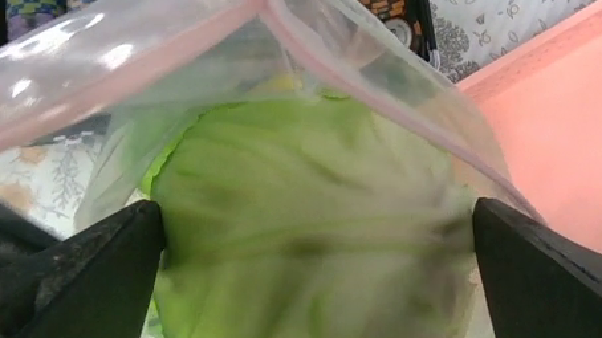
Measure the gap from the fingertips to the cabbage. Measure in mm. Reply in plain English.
About 21 mm from the cabbage.
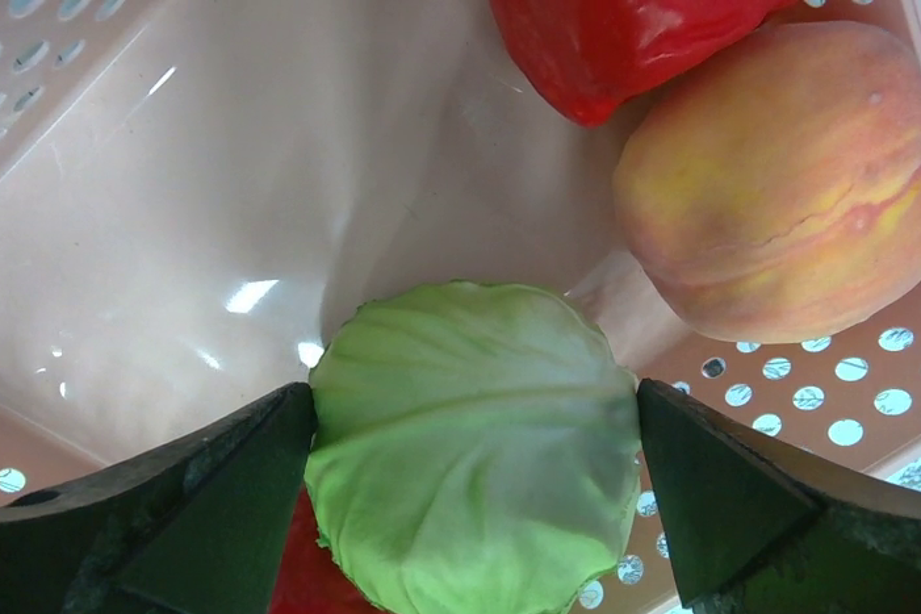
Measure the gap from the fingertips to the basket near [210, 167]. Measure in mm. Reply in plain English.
About 99 mm from the basket.
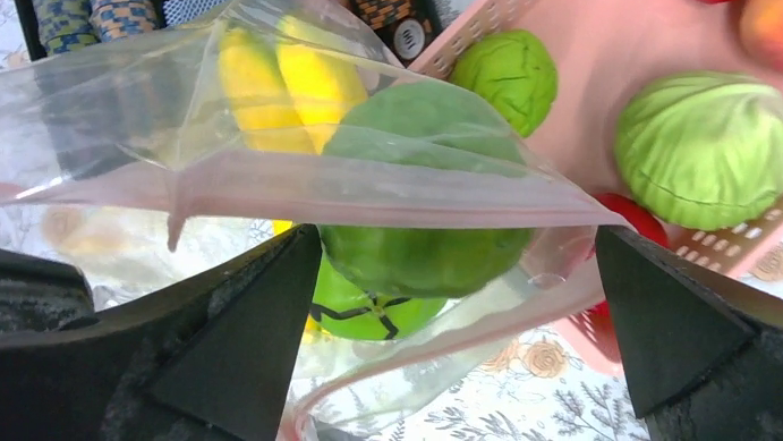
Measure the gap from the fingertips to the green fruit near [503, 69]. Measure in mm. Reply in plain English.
About 164 mm from the green fruit near [503, 69].
